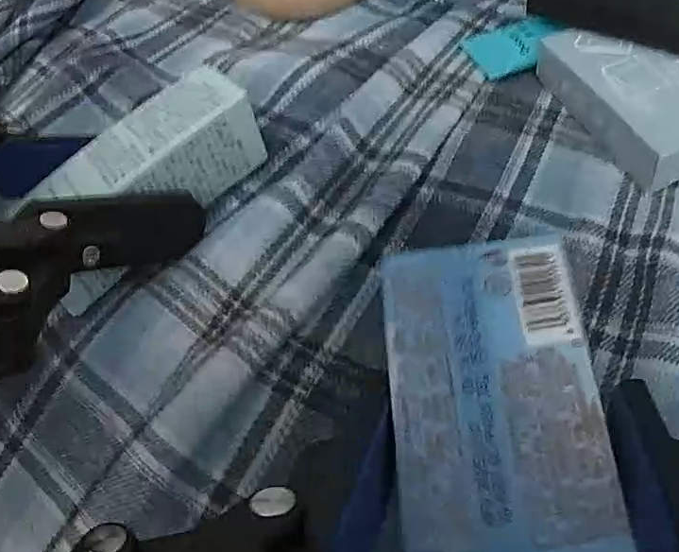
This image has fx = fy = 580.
Query: Is the point at (359,470) nearer the camera than the point at (14,422), or is it the reverse?
Result: the point at (359,470)
Query: Please tell me the depth of the point at (88,243) as seen from the camera. Answer in centimeters.
Result: 13.3 centimeters
Query: Distance of the point at (359,470) relative to the point at (14,422), in centimeters?
Result: 11.4 centimeters
Query: Estimate the camera's range to the point at (475,7). Answer in centimeters.
Result: 21.5 centimeters
